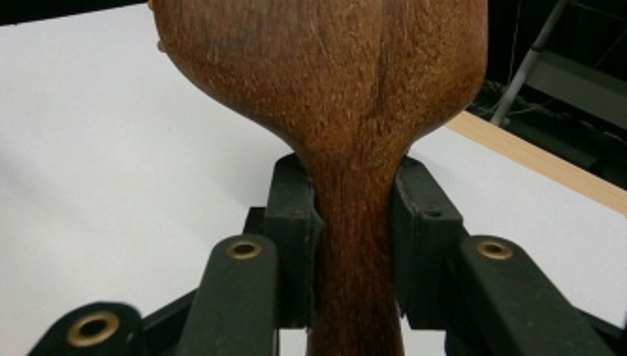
distance the spot at pixel [586, 208] to the spot at pixel [341, 238] (inches) = 15
greater camera distance (the spot at pixel [496, 4], the spot at pixel [586, 208]) = spot at pixel [496, 4]
camera proximity the spot at pixel [411, 136] vs the spot at pixel [74, 304] = spot at pixel [411, 136]
